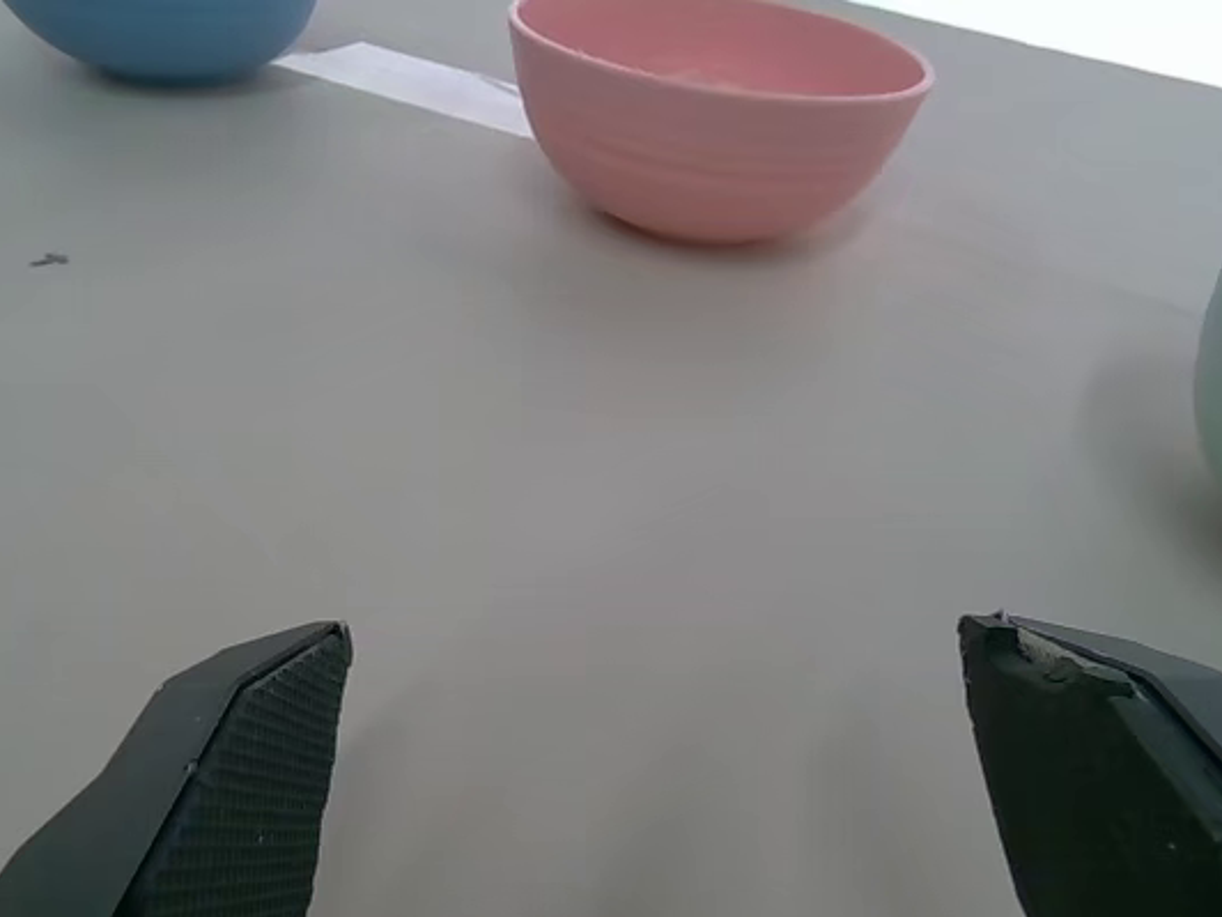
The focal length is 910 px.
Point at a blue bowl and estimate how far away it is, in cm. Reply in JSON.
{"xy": [134, 40], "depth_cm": 31.1}
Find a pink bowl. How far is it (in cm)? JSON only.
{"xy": [706, 120], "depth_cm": 23.4}
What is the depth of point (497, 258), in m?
0.272
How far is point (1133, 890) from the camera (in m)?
0.069
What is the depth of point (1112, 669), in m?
0.077
